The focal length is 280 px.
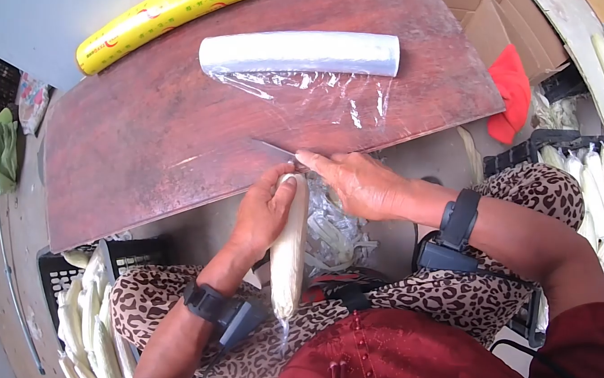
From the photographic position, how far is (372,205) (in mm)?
298

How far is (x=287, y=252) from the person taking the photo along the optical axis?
32.8 cm

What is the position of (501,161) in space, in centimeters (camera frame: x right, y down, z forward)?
(47.7, -6.2, 53.6)

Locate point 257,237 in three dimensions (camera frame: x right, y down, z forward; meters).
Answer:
(-0.048, 0.052, 0.294)

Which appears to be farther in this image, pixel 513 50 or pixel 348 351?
pixel 513 50

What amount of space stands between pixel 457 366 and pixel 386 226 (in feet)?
1.61

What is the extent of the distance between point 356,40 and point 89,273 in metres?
0.77

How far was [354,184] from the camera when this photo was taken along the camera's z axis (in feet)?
1.00

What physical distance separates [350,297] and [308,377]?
167mm

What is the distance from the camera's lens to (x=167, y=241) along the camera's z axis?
2.365ft

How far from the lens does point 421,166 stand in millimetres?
643

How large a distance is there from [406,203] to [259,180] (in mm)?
175

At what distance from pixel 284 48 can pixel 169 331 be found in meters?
0.39

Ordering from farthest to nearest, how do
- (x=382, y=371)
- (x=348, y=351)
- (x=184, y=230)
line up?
(x=184, y=230) → (x=348, y=351) → (x=382, y=371)

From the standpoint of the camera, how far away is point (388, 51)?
335mm

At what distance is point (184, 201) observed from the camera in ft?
1.35

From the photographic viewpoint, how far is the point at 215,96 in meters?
0.42

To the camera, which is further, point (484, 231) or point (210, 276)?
point (210, 276)

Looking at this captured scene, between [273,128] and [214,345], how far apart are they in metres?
0.32

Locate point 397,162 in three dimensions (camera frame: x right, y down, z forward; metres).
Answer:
(0.236, -0.064, 0.654)

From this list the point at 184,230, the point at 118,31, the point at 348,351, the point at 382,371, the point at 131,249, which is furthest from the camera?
the point at 184,230

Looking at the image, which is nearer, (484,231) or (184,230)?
(484,231)

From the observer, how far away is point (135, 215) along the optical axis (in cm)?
41.5
